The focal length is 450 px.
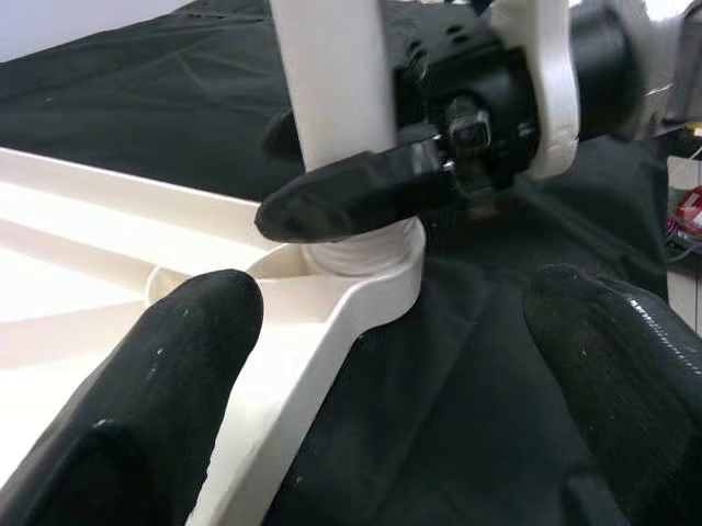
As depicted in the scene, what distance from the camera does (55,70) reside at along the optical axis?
429 millimetres

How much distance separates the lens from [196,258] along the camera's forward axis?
8.02 inches

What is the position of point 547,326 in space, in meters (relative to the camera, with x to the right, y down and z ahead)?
(0.039, 0.013, 0.090)

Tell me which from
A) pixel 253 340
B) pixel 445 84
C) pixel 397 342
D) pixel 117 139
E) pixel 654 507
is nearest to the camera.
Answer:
pixel 654 507

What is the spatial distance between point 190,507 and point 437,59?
133 millimetres

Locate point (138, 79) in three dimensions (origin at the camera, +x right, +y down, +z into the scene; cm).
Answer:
(-19.8, -16.7, 40.9)

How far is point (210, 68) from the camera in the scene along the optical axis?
419 millimetres

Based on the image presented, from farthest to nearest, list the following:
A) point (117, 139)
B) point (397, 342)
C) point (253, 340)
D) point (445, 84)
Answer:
1. point (117, 139)
2. point (397, 342)
3. point (445, 84)
4. point (253, 340)

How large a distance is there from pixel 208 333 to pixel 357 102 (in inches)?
4.03

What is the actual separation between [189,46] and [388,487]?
484 mm

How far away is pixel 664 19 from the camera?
13.7 centimetres

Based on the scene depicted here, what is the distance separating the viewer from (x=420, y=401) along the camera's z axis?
0.175 metres

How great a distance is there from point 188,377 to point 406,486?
113 millimetres

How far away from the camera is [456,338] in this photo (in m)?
0.194

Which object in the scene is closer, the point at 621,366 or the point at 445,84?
the point at 621,366

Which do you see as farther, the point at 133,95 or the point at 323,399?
the point at 133,95

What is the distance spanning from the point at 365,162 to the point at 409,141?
0.64 inches

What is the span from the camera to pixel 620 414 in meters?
0.068

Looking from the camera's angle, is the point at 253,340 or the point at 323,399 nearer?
the point at 253,340

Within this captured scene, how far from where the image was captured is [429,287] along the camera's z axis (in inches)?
8.53

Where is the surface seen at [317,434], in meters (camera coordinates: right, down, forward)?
(-0.014, 0.065, 0.167)

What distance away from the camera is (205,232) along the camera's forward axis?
0.226 meters
